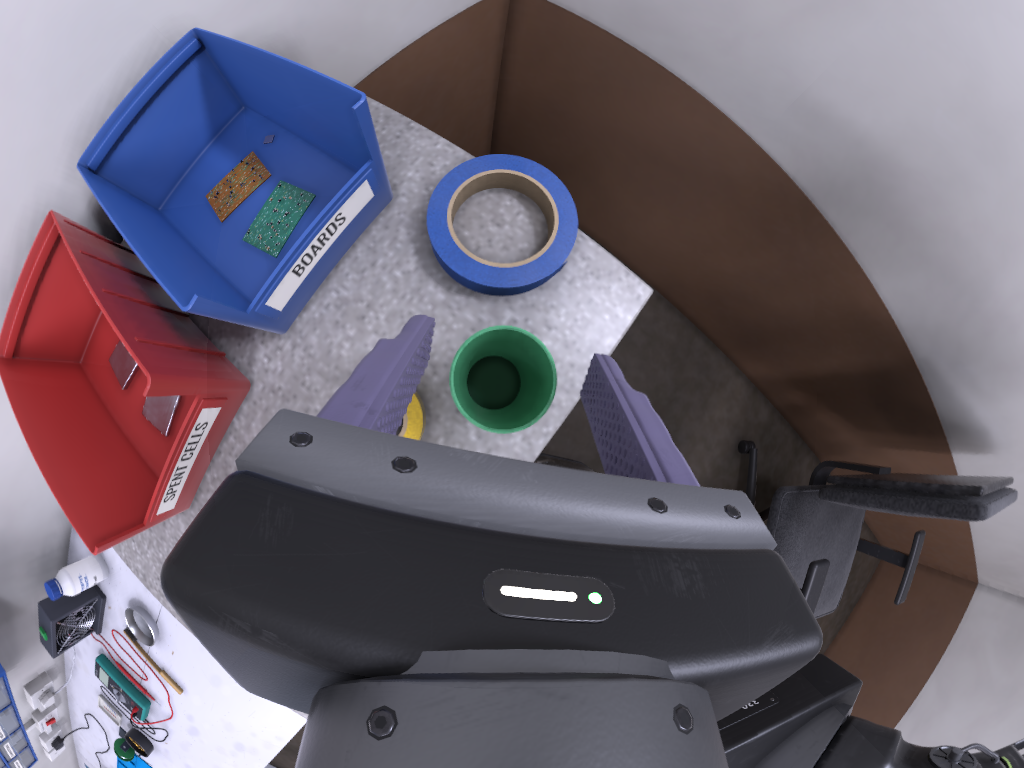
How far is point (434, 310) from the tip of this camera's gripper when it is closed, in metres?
0.122

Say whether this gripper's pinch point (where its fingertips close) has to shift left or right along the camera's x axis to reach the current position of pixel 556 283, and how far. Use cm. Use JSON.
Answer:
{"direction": "right", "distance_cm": 3.5}

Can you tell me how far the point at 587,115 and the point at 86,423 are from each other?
3.216ft

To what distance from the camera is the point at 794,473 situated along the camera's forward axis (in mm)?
1265

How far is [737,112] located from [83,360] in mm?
980

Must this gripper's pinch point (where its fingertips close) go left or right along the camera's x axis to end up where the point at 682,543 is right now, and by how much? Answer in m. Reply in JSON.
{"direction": "right", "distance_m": 0.033}

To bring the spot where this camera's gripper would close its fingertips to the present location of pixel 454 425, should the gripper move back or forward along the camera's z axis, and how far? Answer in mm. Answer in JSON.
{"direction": "forward", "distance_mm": 99}

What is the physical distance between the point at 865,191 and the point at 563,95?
63.8 centimetres

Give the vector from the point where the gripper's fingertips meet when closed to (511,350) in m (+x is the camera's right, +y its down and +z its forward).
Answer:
(0.000, -0.009, 0.069)

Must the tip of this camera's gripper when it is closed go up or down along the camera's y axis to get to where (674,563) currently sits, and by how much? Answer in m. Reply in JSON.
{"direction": "down", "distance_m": 0.044}

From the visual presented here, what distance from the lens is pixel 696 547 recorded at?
64 millimetres

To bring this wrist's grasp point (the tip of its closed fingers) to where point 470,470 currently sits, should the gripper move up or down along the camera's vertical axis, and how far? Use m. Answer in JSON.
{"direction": "down", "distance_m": 0.029}

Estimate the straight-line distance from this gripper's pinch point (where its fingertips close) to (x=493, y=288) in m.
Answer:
0.100

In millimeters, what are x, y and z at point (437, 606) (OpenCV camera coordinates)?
(-9, 28, 43)

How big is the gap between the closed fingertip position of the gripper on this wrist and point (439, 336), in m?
0.114

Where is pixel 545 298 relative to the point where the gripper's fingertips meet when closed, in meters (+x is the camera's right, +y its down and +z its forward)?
(0.026, -0.053, 0.108)

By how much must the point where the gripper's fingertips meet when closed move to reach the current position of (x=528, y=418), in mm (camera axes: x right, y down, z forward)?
(10, 32, 28)

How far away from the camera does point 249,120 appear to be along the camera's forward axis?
0.857 feet

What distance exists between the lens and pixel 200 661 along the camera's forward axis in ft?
1.090

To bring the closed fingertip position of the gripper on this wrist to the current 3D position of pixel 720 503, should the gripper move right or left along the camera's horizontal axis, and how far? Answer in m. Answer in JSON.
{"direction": "right", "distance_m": 0.048}
